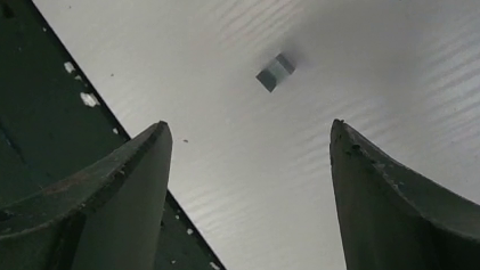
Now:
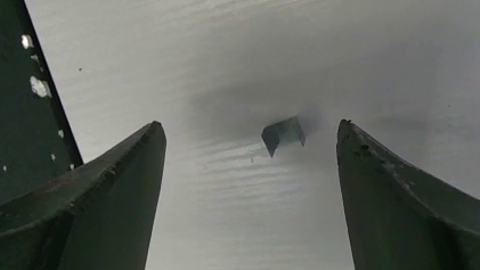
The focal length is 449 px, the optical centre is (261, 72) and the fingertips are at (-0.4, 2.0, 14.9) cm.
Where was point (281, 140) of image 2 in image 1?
[277, 80]
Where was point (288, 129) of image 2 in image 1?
[279, 67]
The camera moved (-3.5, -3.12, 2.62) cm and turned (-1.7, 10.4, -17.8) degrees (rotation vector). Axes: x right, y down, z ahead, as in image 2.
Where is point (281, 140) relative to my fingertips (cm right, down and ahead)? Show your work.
Same point in image 1: (277, 80)
Lens distortion: small
Corrected for the turn = (277, 80) rotated by (1.7, -10.4, 17.8) degrees = (195, 59)
Disparity in x = 195 - 281 = -86 px
Pixels from centre = 195 - 261 = -66 px
Depth = (focal length * move right - pixels from centre * move ahead) / disparity = (449 * (-3.5) - (-66) * 2.62) / (-86) = (-1571.5 - (-172.92)) / (-86) = -1398.58 / (-86) = 16.3 cm
Right of the camera = (x - centre x) * depth / focal length = (281 - 261) * 16.3 / 449 = 0.7 cm
Down from the camera = (y - centre y) * depth / focal length = (140 - 72) * 16.3 / 449 = 2.5 cm
From the fingertips = (right, down, depth) - fingertips = (0.7, 2.5, 16.3) - (-0.4, 2.0, 14.9) = (1.1, 0.5, 1.4) cm
Would closing now pinch that exact spot? maybe
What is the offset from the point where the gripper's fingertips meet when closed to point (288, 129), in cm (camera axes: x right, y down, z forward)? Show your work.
Same point in image 1: (279, 67)
Lens distortion: small
Corrected for the turn = (279, 67) rotated by (1.7, -10.4, 17.8) degrees = (201, 47)
Disparity in x = 201 - 288 = -87 px
Pixels from centre = 201 - 261 = -60 px
Depth = (focal length * move right - pixels from centre * move ahead) / disparity = (449 * (-3.5) - (-60) * 2.62) / (-87) = (-1571.5 - (-157.2)) / (-87) = -1414.3 / (-87) = 16.3 cm
Right of the camera = (x - centre x) * depth / focal length = (288 - 261) * 16.3 / 449 = 1.0 cm
Down from the camera = (y - centre y) * depth / focal length = (129 - 72) * 16.3 / 449 = 2.1 cm
From the fingertips = (right, down, depth) - fingertips = (1.0, 2.1, 16.3) - (-0.4, 2.0, 14.9) = (1.4, 0.1, 1.4) cm
Would closing now pinch that exact spot? maybe
